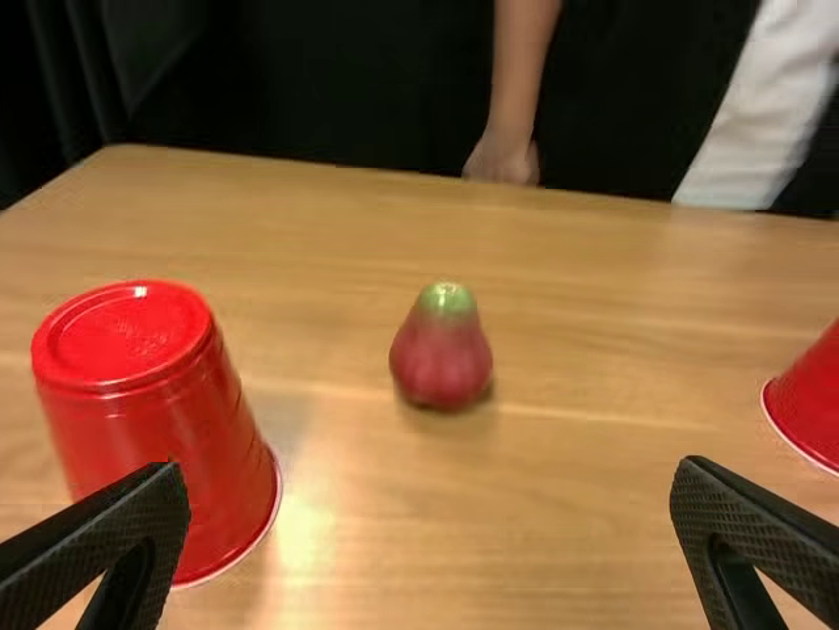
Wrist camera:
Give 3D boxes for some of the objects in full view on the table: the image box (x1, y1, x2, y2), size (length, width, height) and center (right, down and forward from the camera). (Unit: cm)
- red rose apple: [389, 282, 493, 411], [6.0, 3.0, 7.9], [1.3, 2.6, 30.1] cm

